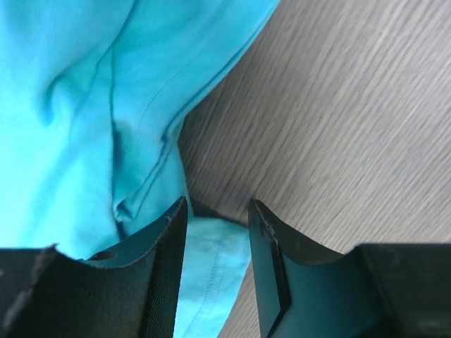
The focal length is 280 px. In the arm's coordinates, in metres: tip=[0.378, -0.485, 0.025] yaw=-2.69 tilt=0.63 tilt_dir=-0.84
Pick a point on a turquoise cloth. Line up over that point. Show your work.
Turquoise cloth: at (103, 77)
Where the gripper would land: (221, 200)
Offset right in the image ≈ -0.051 m
Offset up in the image ≈ 0.065 m
Image right, in the arm's axes = (cos(yaw), sin(yaw)) = (cos(-2.69), sin(-2.69)) = (-0.900, -0.436)
Image up, in the arm's axes = (-sin(yaw), cos(yaw)) = (0.436, -0.900)
Move = offset right × image right + offset up × image up = -0.051 × (-0.900, -0.436) + 0.065 × (0.436, -0.900) = (0.074, -0.036) m
Target = tip + move = (0.378, -0.485) + (0.074, -0.036) = (0.452, -0.521) m
Distance to move = √(0.074² + (-0.036)²) = 0.082 m
Already lined up (within 0.02 m)? 0.082 ≥ 0.02, so no
